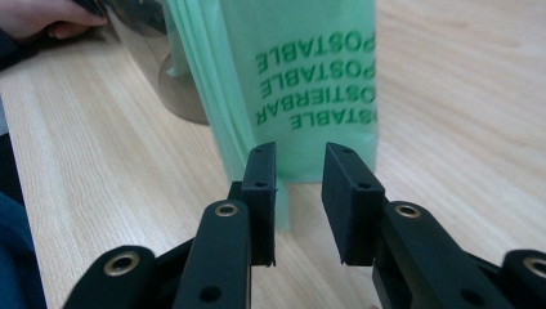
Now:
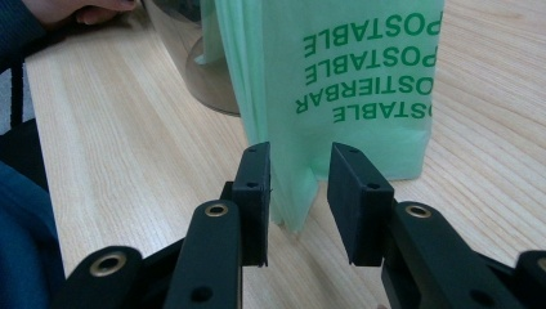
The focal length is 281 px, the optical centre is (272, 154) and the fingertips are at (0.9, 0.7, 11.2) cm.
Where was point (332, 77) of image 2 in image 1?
[286, 89]
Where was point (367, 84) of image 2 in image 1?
[318, 94]
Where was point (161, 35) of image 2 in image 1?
[129, 50]
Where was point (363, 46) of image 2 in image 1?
[311, 62]
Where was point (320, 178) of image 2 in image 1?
[287, 181]
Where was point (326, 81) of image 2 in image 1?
[280, 93]
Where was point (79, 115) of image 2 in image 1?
[53, 129]
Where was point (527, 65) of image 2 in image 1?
[469, 69]
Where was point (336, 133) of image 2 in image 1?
[295, 139]
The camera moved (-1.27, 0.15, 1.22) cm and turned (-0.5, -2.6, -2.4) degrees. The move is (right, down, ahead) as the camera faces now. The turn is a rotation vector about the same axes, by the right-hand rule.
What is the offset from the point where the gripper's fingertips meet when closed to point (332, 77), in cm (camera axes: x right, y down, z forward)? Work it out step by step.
Same point in image 1: (286, 89)
Lens distortion: small
Corrected for the turn = (286, 89) rotated by (0.5, 2.6, 2.4) degrees = (302, 87)
Shift in x = 302 − 332 = -30 px
Pixels from centre = 302 − 272 = 30 px
Depth = (focal length × move right − pixels from centre × move ahead) / shift = (281 × (-1.27) − 30 × 1.22) / (-30) = (-356.87 − 36.6) / (-30) = -393.47 / (-30) = 13.1 cm
Right of the camera = (x − centre x) × depth / focal length = (332 − 272) × 13.1 / 281 = 2.8 cm
Down from the camera = (y − centre y) × depth / focal length = (77 − 154) × 13.1 / 281 = -3.6 cm
From the fingertips = (right, down, depth) − fingertips = (2.8, -3.6, 13.1) − (0.9, 0.7, 11.2) = (1.9, -4.3, 1.9) cm
Between the fingers? no
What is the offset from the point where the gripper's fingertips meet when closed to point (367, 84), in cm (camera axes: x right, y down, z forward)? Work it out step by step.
Same point in image 1: (318, 94)
Lens distortion: small
Corrected for the turn = (318, 94) rotated by (0.5, 2.6, 2.4) degrees = (334, 93)
Shift in x = 334 − 367 = -33 px
Pixels from centre = 334 − 272 = 62 px
Depth = (focal length × move right − pixels from centre × move ahead) / shift = (281 × (-1.27) − 62 × 1.22) / (-33) = (-356.87 − 75.64) / (-33) = -432.51 / (-33) = 13.1 cm
Right of the camera = (x − centre x) × depth / focal length = (367 − 272) × 13.1 / 281 = 4.4 cm
Down from the camera = (y − centre y) × depth / focal length = (84 − 154) × 13.1 / 281 = -3.3 cm
From the fingertips = (right, down, depth) − fingertips = (4.4, -3.3, 13.1) − (0.9, 0.7, 11.2) = (3.5, -4.0, 1.9) cm
Between the fingers? no
